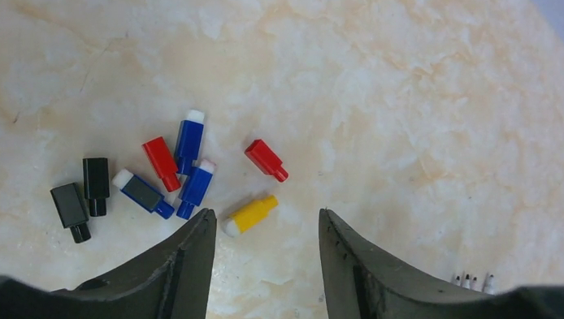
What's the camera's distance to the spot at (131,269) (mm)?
Somewhere near 82 millimetres.

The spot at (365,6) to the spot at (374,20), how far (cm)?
About 1.4 centimetres.

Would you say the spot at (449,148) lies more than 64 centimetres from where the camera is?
No.

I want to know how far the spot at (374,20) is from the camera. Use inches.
The depth is 11.9 inches.

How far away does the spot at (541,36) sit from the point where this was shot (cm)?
I'd say 42.7 centimetres.

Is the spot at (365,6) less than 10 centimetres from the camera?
No.

